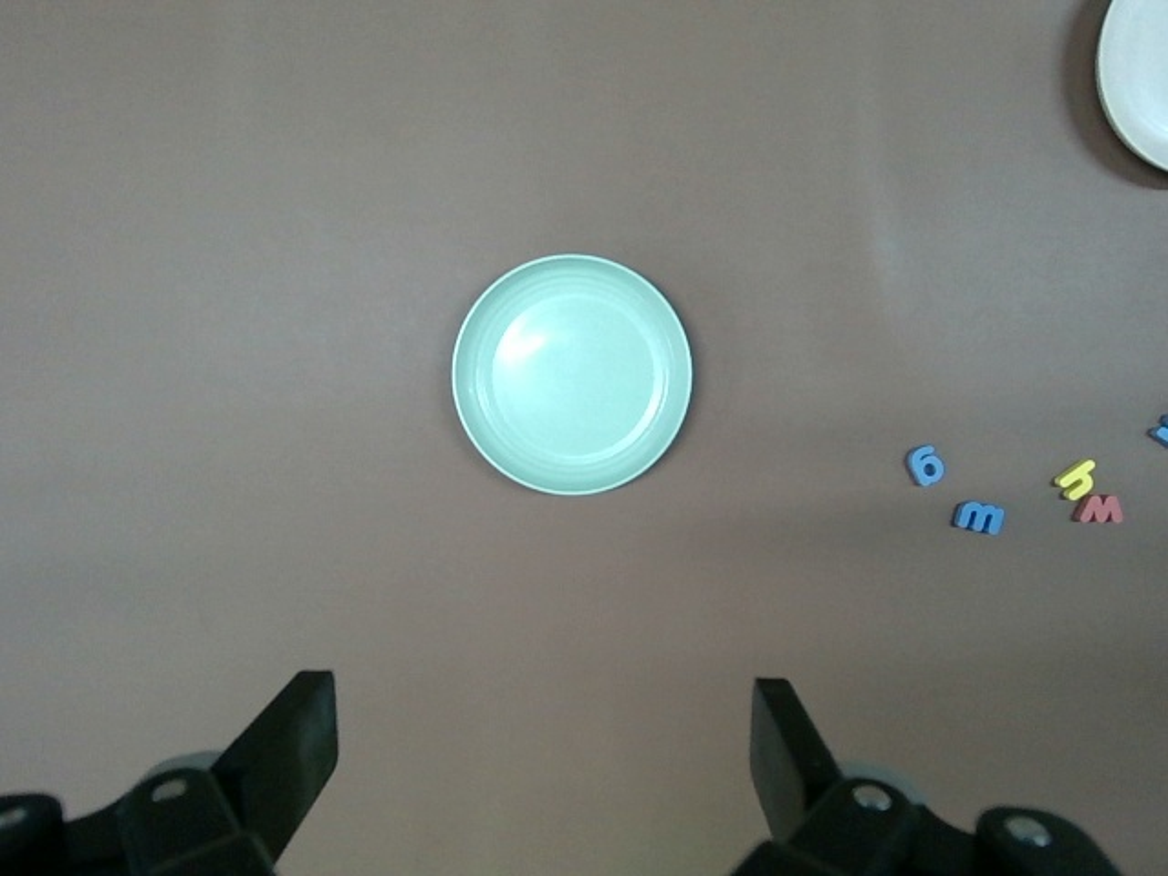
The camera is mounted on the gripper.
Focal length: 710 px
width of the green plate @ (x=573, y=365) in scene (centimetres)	20
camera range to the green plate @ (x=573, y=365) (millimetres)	610
